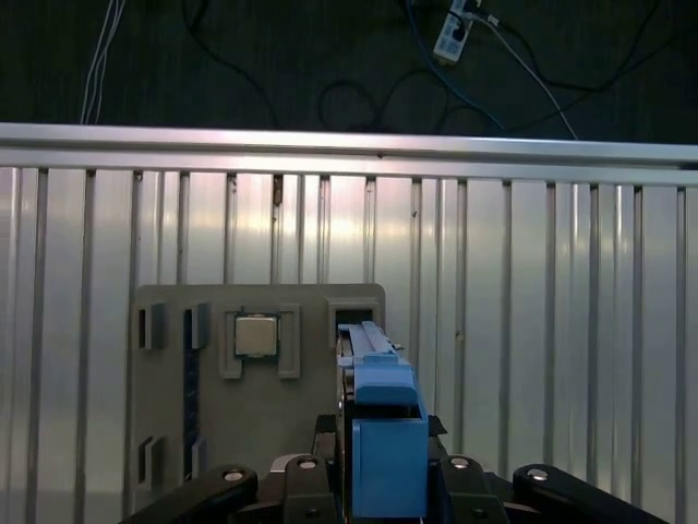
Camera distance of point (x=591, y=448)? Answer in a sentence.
In camera coordinates, point (x=591, y=448) has a depth of 14.8 inches.
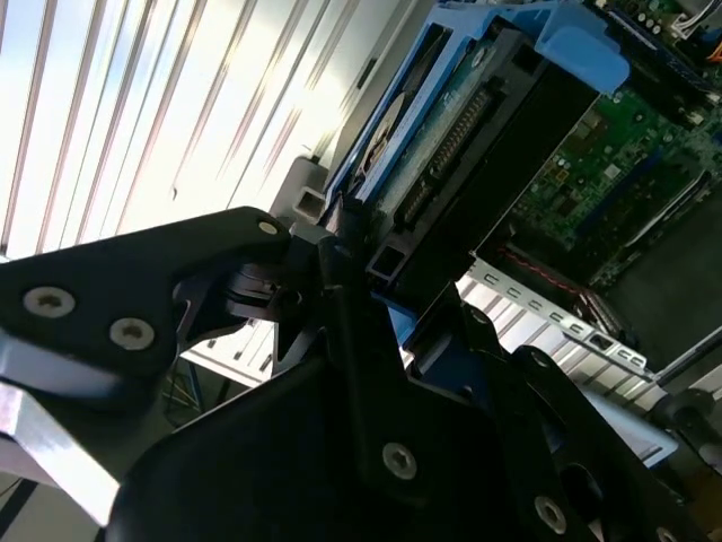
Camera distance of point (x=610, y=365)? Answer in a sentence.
In camera coordinates, point (x=610, y=365) has a depth of 24.0 inches.
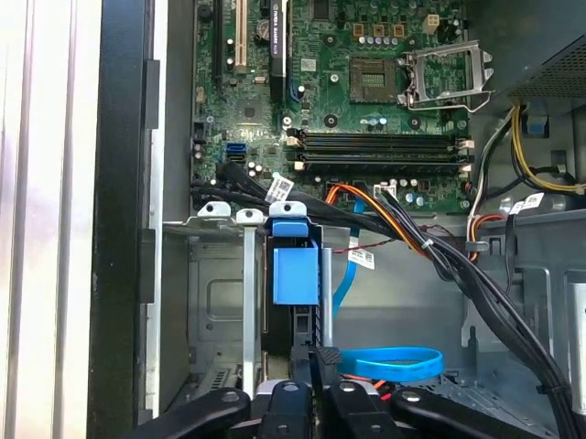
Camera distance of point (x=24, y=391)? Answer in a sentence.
In camera coordinates, point (x=24, y=391) has a depth of 12.2 inches.
